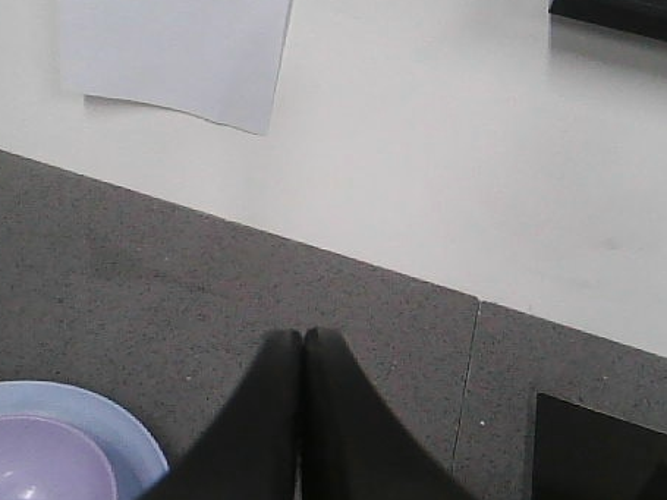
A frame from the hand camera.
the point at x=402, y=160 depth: 678 millimetres.
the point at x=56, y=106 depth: 749 millimetres.
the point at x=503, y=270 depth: 718 millimetres.
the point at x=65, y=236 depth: 712 millimetres.
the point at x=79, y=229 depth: 724 millimetres.
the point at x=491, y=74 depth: 607 millimetres.
